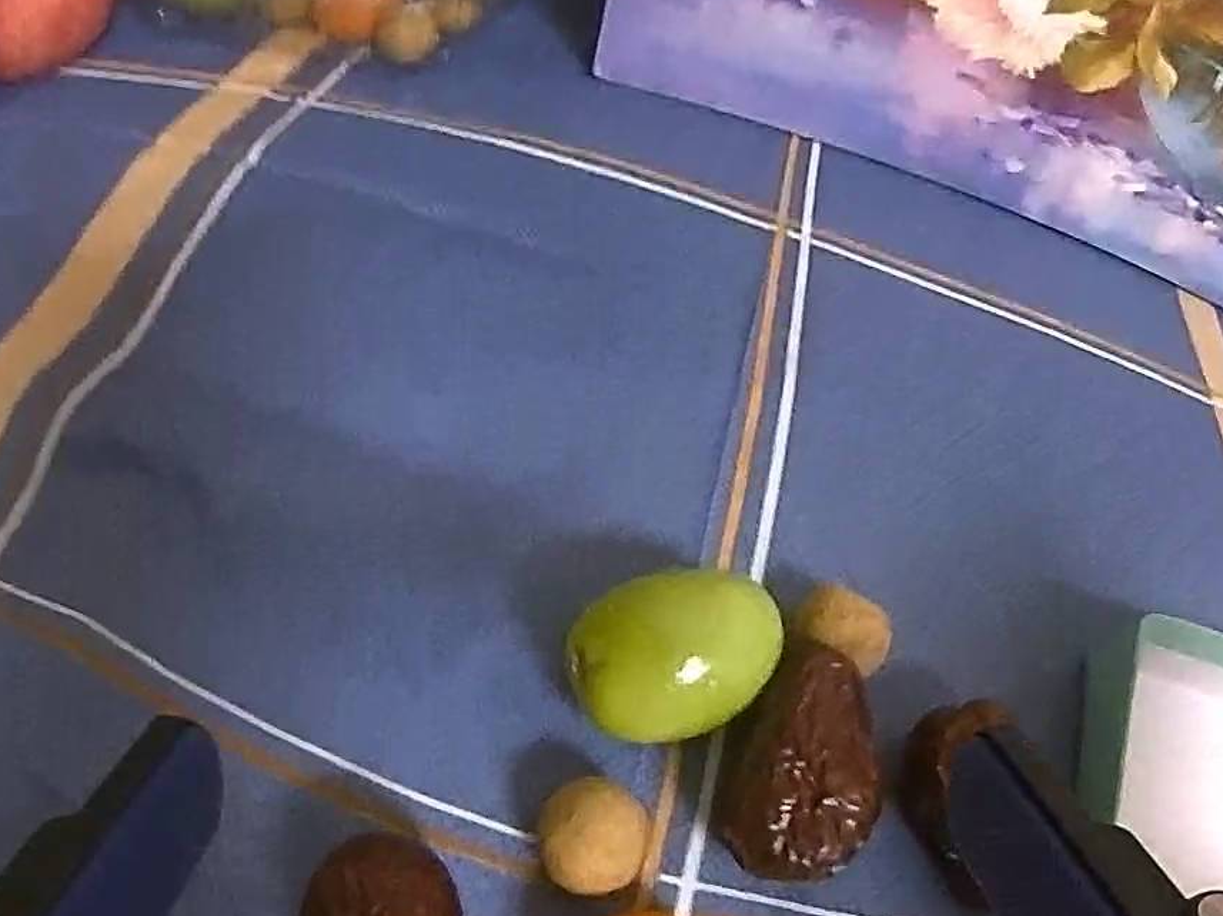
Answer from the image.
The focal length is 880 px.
The green fruit at (677,649) stays where it is. Does the peach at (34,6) need to be moved left or right to reach it?
A. left B. right
Answer:
B
Vertical direction only, in the image: which way is the peach from the green fruit at (677,649), up or down?
A. down B. up
Answer:
B
Would carrying the green fruit at (677,649) to the peach move it farther from the camera or closer to the camera?
A. farther B. closer
Answer:
A
Would a finger opening of 10 cm be wide enough for the green fruit at (677,649)?
A. Yes B. No
Answer:
A
